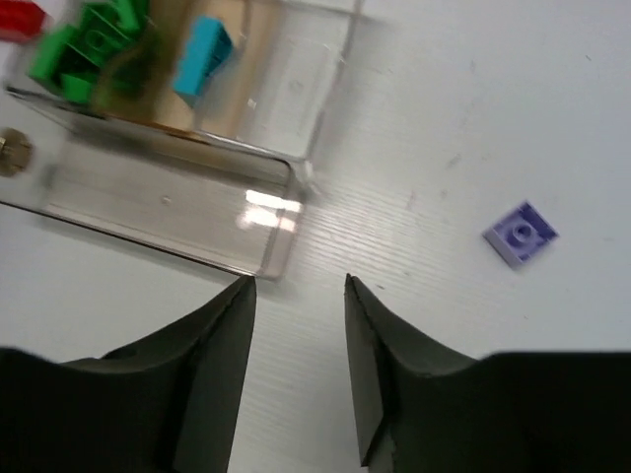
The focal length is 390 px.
> In the camera view, does sliding the small purple brick @ <523, 234> toward the cyan lego @ <209, 48> mean moving it right or left?
left
> To guard the cyan lego @ <209, 48> against a sideways collision with the small purple brick @ <523, 234>, on which side of the cyan lego @ <209, 48> should a bumper go, right or left?
right
